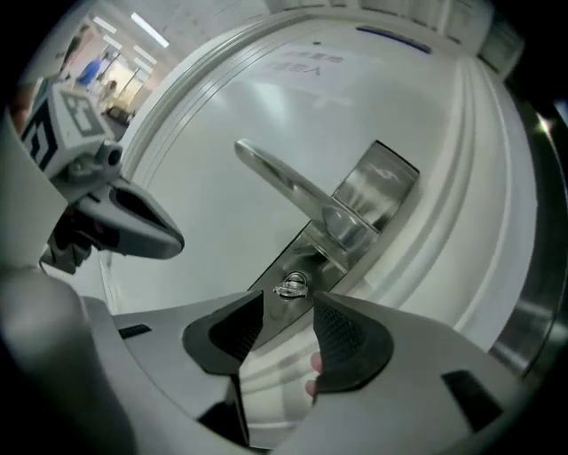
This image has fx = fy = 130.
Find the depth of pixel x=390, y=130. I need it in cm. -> 13.1 cm
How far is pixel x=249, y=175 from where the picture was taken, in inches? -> 7.2 in
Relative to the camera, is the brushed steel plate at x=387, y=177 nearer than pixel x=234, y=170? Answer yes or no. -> yes
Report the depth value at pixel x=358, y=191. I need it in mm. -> 132 mm
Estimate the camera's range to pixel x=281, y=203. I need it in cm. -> 16.5 cm
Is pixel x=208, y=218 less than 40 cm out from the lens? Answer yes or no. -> yes
